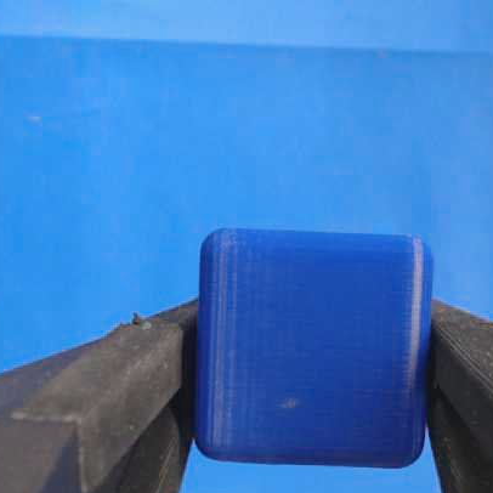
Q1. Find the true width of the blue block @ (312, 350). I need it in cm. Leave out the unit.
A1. 4.0

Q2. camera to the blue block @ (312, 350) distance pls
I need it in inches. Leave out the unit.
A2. 5.3

